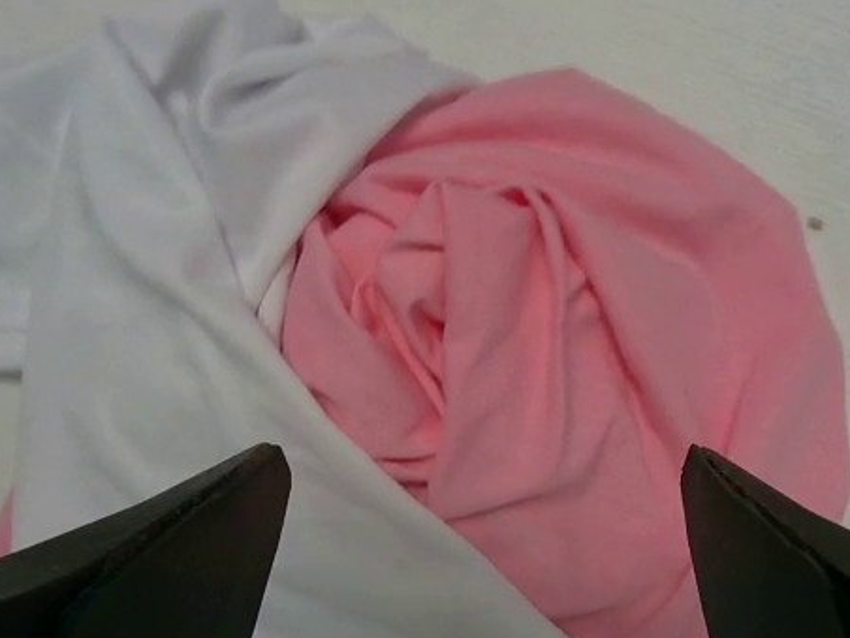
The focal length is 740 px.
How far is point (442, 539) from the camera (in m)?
0.239
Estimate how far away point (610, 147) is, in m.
0.265
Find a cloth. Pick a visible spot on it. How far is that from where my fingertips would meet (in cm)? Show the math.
Where the fingertips would meet: pixel (482, 466), depth ≈ 14.9 cm
Cloth: pixel (548, 296), depth ≈ 23.6 cm
Forward = object depth − fingertip depth = 23.6 − 14.9 = 8.7 cm
Right of the fingertips ≈ 1.7 cm
Down from the fingertips ≈ -4.4 cm
Total distance = √(forward² + right² + down²) = √(8.7² + 1.7² + (-4.4)²) = 9.9 cm
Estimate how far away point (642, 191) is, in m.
0.260
